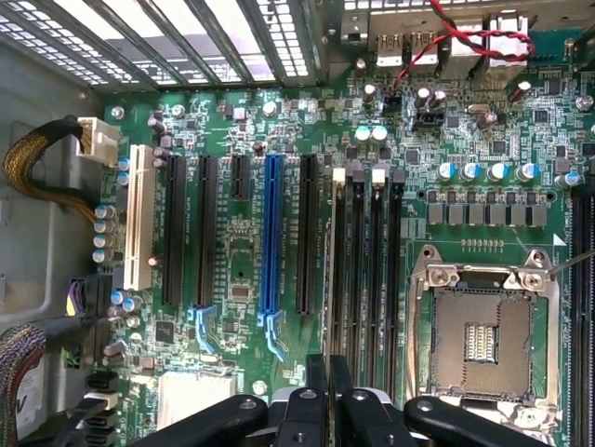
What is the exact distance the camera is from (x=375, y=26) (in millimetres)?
187

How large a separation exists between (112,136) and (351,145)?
0.487 ft

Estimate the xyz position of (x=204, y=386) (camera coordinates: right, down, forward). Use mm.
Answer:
(-54, 92, 213)

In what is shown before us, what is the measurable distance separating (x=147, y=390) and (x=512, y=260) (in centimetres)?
22.8

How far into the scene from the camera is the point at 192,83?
8.70 inches

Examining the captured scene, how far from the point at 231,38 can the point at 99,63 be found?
0.08 meters

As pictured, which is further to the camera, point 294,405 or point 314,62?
point 314,62

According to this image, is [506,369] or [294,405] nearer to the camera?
[294,405]

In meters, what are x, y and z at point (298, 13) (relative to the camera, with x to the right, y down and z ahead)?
(0.001, -0.087, 0.148)

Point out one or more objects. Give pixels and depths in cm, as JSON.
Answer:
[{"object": "ram", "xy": [328, 289], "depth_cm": 20.4}, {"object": "processor socket", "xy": [483, 335], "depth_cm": 19.6}]

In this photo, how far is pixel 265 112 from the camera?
0.22 metres

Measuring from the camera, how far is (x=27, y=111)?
0.627 feet

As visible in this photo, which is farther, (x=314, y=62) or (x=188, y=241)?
(x=188, y=241)

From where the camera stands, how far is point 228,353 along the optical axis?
219mm

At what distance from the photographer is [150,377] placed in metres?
0.23

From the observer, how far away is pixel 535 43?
0.19 m

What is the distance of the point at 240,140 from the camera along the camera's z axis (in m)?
0.22

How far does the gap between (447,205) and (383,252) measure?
0.04 m
